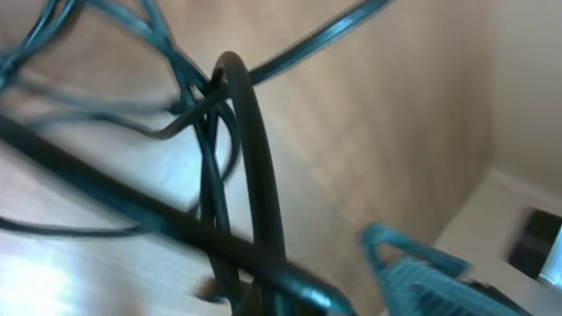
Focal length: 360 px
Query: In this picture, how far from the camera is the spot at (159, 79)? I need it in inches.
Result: 11.1
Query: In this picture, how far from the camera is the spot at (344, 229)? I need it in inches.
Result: 22.4
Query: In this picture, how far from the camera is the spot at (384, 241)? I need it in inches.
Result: 9.6
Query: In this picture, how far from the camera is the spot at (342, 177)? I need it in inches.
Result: 20.0
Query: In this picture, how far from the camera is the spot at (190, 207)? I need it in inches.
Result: 13.7
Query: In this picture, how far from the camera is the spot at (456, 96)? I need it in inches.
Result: 25.9
